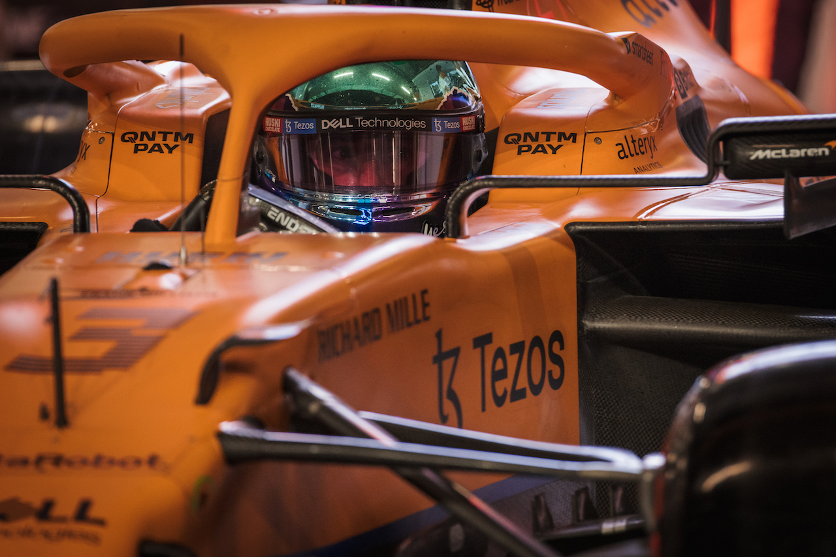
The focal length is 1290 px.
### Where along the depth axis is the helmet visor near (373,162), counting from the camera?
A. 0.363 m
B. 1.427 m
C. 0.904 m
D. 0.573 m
B

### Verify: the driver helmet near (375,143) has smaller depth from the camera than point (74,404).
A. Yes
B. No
B

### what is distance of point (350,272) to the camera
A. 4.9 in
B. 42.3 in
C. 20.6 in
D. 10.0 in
B

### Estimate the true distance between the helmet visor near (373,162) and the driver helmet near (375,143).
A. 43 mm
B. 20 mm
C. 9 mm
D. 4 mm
B

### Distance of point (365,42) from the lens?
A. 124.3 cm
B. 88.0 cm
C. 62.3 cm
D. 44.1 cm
A

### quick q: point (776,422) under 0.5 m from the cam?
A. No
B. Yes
A

